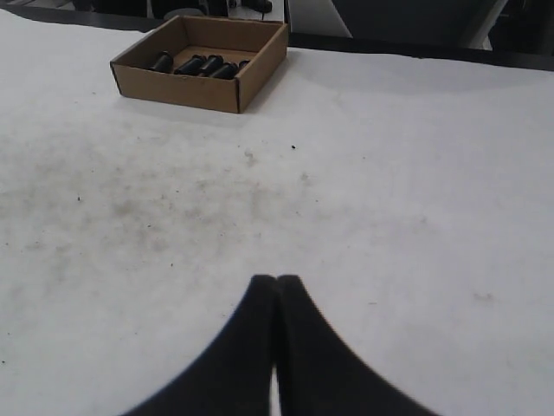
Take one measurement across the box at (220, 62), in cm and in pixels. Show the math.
Actual size: about 17.3 cm
Endpoints: (124, 50), (276, 70)
Size in pixels = sqrt((276 - 124)^2 + (70 - 50)^2) = 153 px
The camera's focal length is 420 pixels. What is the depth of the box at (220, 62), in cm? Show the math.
Depth = focal length * actual size / size in pixels = 420 * 17.3 / 153 = 47.5 cm
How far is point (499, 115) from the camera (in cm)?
42.4
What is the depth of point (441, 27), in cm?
73.0
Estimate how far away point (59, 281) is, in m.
0.290
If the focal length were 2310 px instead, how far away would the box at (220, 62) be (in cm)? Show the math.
Depth = focal length * actual size / size in pixels = 2310 * 17.3 / 153 = 261.2 cm
